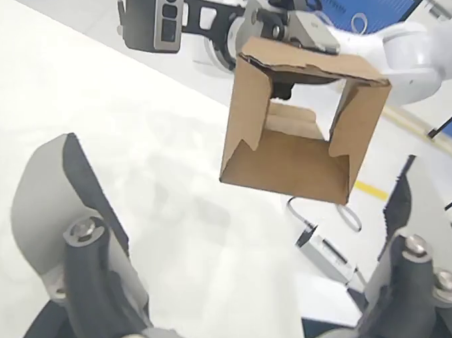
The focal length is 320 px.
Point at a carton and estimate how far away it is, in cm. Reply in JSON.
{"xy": [275, 146], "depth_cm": 19.4}
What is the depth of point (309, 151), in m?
0.194
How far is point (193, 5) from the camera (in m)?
0.289
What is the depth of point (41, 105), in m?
0.429
